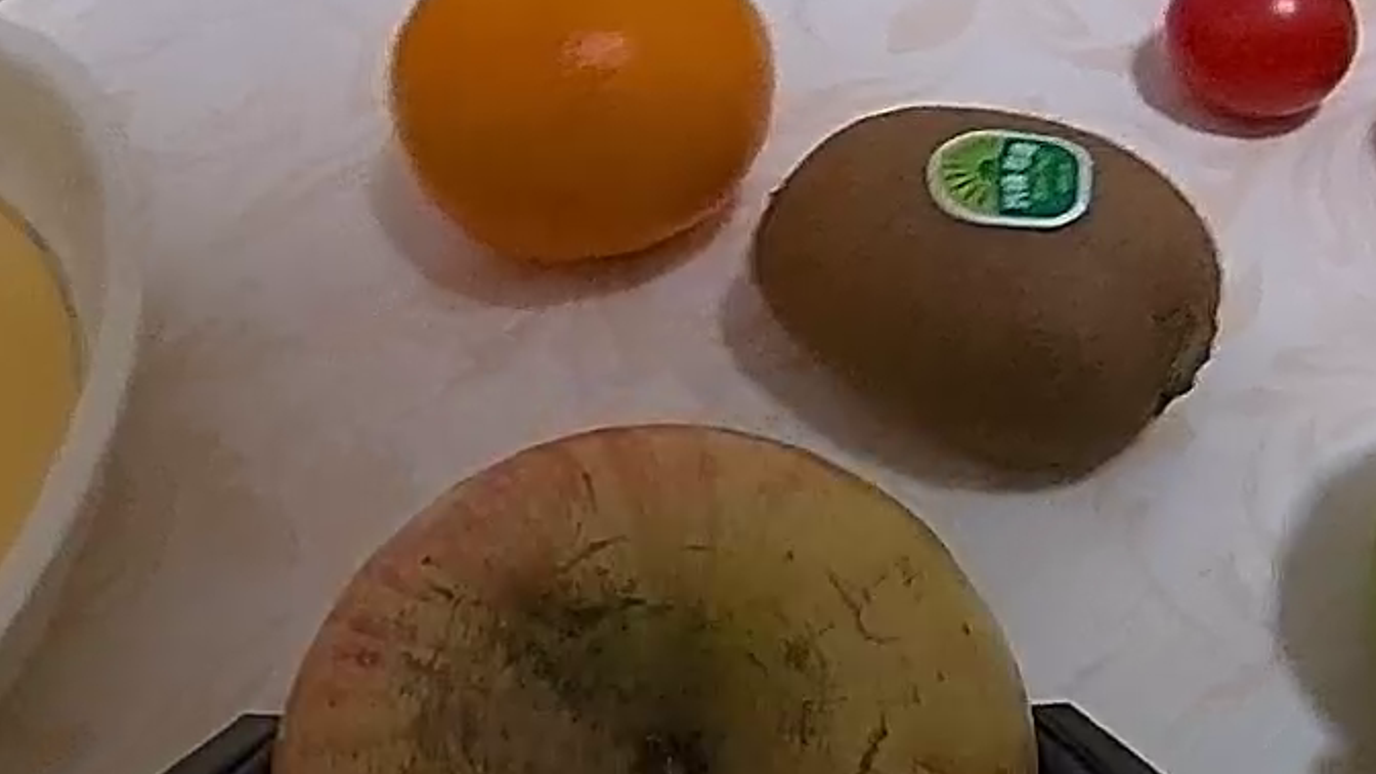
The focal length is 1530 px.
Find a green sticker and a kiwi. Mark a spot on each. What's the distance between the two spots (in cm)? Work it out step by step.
Green sticker: pixel (1014, 181), depth ≈ 18.9 cm
Kiwi: pixel (1004, 281), depth ≈ 18.4 cm
Difference across the image ≈ 1.3 cm
Depth difference = 18.9 - 18.4 = 0.5 cm
Straight-line distance = √(difference across the image² + depth difference²) = √(1.3² + 0.5²) = 1.4 cm
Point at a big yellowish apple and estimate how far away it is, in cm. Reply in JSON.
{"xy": [652, 770], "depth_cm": 11.9}
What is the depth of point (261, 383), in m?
0.228
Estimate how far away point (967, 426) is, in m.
0.192
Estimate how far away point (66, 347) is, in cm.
22.9
